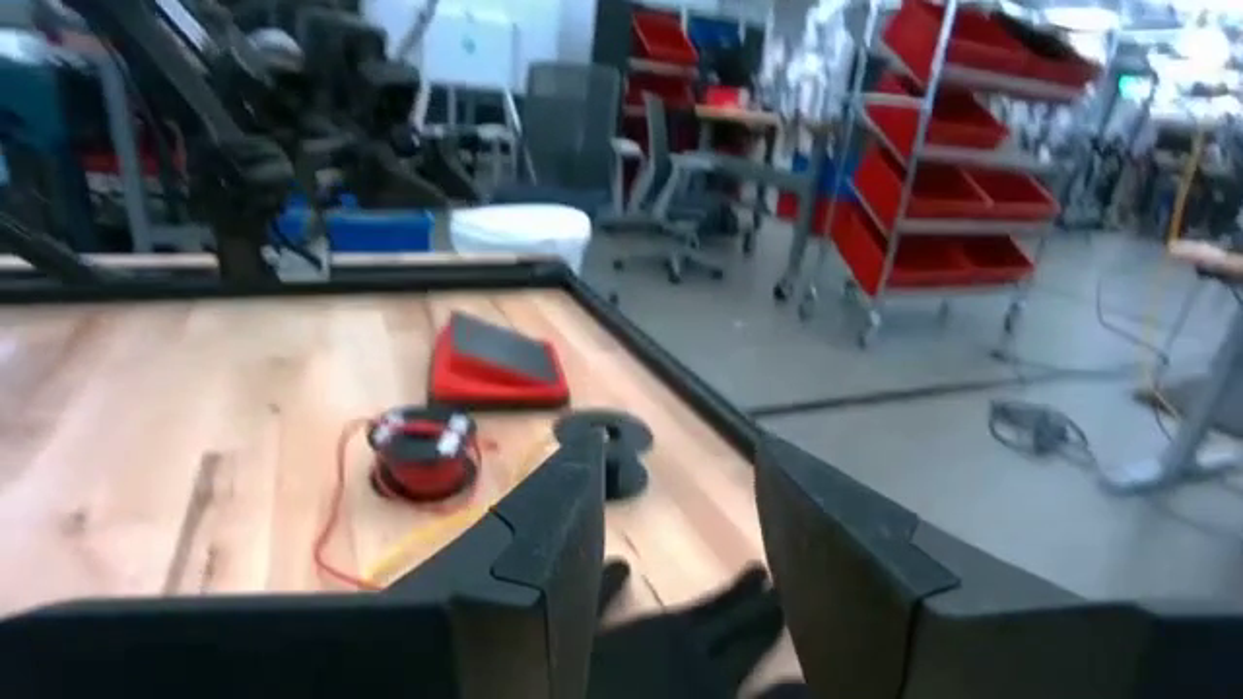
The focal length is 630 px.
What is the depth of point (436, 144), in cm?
57.9
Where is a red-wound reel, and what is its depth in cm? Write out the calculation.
Pixel: (422, 451)
Edges: (375, 454), (476, 454)
Span in the image = 476 - 375 = 101 px
Real span ≈ 6.0 cm
Distance from the camera = focal length · real span / span in the image = 630 · 6.0 / 101 = 37.4 cm
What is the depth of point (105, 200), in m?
2.24
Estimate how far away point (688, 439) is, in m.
0.49
